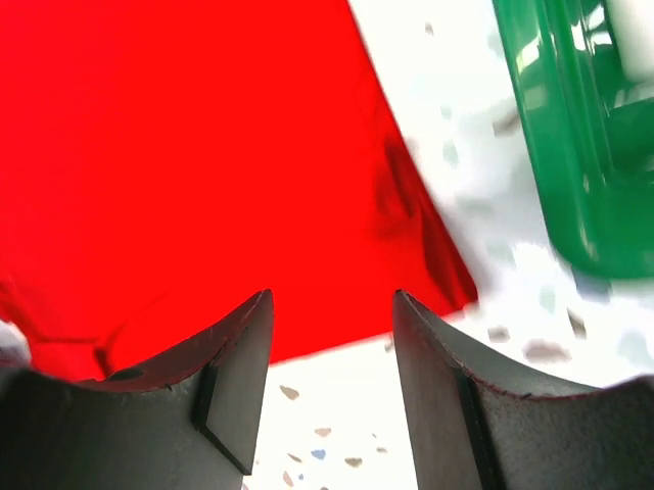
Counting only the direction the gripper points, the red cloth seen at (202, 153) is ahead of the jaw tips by 13.2 centimetres.
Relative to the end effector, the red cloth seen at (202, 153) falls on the left.
